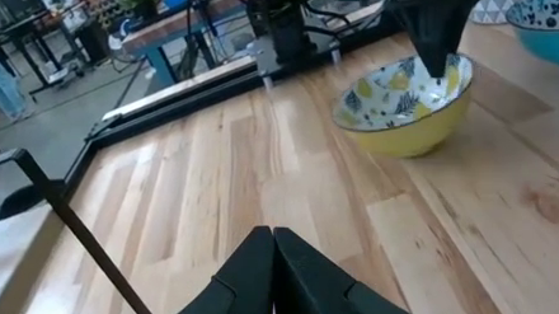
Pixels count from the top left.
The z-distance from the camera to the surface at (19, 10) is 4.201 meters.
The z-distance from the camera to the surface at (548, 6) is 0.453 meters.
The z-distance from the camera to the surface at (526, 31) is 0.394 meters.
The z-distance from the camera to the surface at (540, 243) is 0.269 meters.
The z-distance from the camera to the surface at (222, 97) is 0.665 meters.
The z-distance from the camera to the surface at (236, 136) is 0.541 meters.
